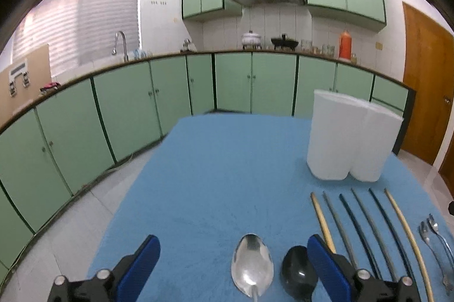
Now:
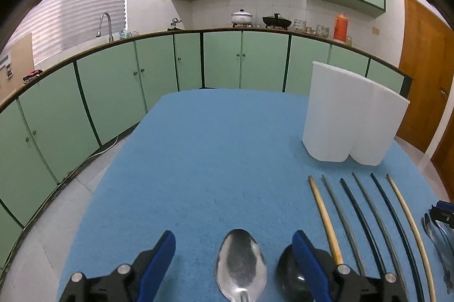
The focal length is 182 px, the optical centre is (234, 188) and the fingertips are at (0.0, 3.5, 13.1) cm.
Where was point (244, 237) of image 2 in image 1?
[255, 240]
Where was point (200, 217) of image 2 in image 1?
[218, 226]
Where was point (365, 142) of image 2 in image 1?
[362, 160]
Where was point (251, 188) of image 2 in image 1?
[260, 202]
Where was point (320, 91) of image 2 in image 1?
[319, 118]
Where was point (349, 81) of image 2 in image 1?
[346, 107]
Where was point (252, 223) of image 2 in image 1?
[262, 231]
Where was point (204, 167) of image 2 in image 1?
[219, 185]
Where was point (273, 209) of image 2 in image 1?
[279, 220]
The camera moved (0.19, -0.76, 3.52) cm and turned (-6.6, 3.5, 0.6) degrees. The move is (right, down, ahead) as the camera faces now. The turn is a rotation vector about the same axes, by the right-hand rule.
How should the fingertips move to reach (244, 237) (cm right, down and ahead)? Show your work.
Match in image 1: (255, 240)
Lens distortion: small
With the camera's turn undone = (255, 240) rotated by (6.6, -3.5, -0.6) degrees = (244, 218)
Disparity in y = 218 - 237 = -19 px
Pixels from centre = 218 - 188 = 30 px
Depth = (focal length * move down - pixels from centre * move ahead) / disparity = (182 * (-0.76) - 30 * 3.52) / (-19) = (-138.32 - 105.6) / (-19) = -243.92 / (-19) = 12.8 cm
Right of the camera = (x - centre x) * depth / focal length = (244 - 234) * 12.8 / 182 = 0.7 cm
Down from the camera = (y - centre y) * depth / focal length = (237 - 188) * 12.8 / 182 = 3.4 cm
From the fingertips = (right, down, depth) - fingertips = (0.7, 3.4, 12.8) - (0.0, 3.5, 13.1) = (0.7, -0.1, -0.3) cm
Between the fingers? yes
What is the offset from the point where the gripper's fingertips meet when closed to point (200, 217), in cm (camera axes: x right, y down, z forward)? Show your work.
Match in image 1: (218, 226)
Lens distortion: small
With the camera's turn undone = (218, 226) rotated by (6.6, -3.5, -0.6) degrees = (207, 205)
Disparity in y = 205 - 217 = -12 px
Pixels from centre = 205 - 188 = 17 px
Depth = (focal length * move down - pixels from centre * move ahead) / disparity = (182 * (-0.76) - 17 * 3.52) / (-12) = (-138.32 - 59.84) / (-12) = -198.16 / (-12) = 16.5 cm
Right of the camera = (x - centre x) * depth / focal length = (200 - 234) * 16.5 / 182 = -3.1 cm
Down from the camera = (y - centre y) * depth / focal length = (217 - 188) * 16.5 / 182 = 2.6 cm
From the fingertips = (right, down, depth) - fingertips = (-3.1, 2.6, 16.5) - (0.0, 3.5, 13.1) = (-3.1, -0.9, 3.4) cm
Between the fingers? no
